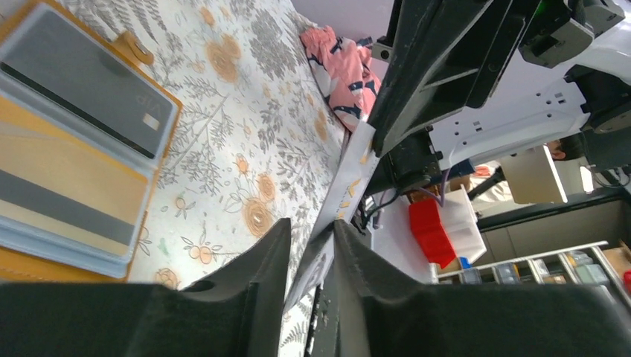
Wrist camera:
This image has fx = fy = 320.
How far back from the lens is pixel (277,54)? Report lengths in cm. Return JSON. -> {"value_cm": 47.9}
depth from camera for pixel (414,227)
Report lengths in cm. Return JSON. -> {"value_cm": 86.1}
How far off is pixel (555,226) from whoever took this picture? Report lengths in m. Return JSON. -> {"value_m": 3.947}
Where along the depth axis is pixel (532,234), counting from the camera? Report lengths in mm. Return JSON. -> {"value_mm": 4055}
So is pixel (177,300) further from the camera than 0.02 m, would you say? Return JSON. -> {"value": true}
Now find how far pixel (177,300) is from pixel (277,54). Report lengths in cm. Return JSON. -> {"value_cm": 49.2}
